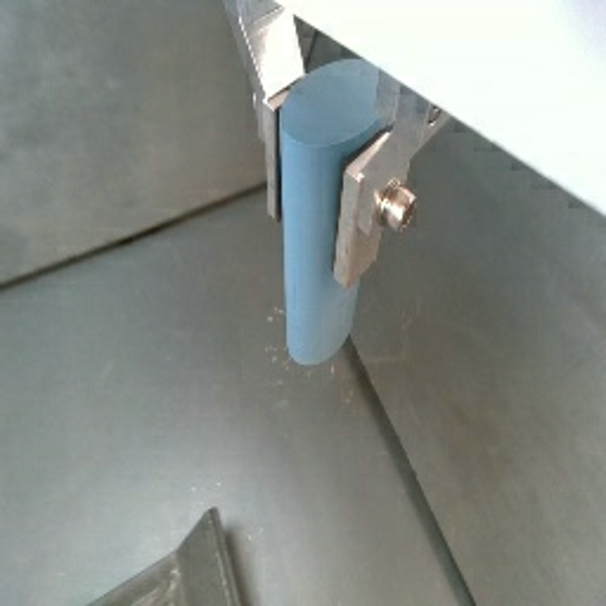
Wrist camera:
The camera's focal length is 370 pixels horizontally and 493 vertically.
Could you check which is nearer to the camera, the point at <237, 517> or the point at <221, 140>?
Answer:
point at <237, 517>
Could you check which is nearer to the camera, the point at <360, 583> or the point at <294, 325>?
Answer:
point at <294, 325>
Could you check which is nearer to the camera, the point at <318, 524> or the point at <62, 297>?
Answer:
point at <318, 524>
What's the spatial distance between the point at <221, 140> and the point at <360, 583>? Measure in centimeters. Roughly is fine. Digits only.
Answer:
29
